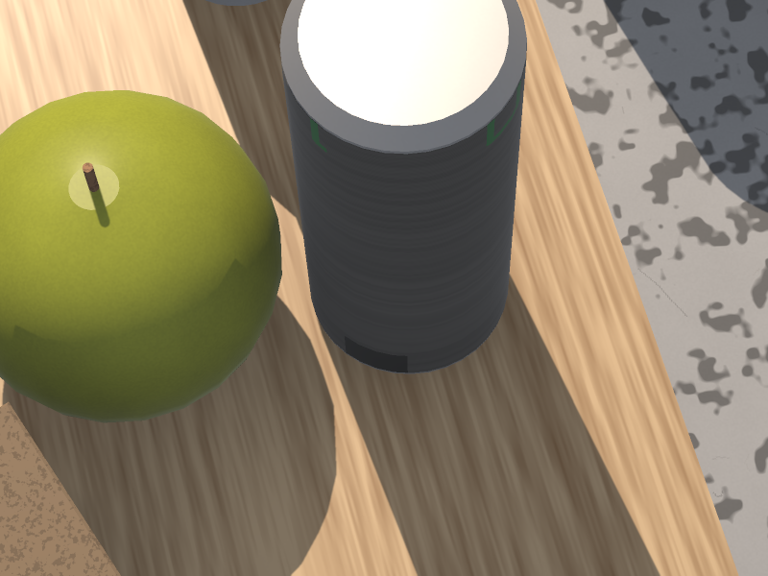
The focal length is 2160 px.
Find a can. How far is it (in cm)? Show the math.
Location: (406, 170)
Edge pixels: (297, 187), (516, 187)
Span in pixels = 516 - 297 = 219 px
Real span ≈ 5.1 cm
Distance = focal length × real span / span in pixels = 2160 × 5.1 / 219 = 50.3 cm
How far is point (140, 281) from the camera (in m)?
0.51
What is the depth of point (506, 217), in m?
0.52
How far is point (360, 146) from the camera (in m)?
0.45
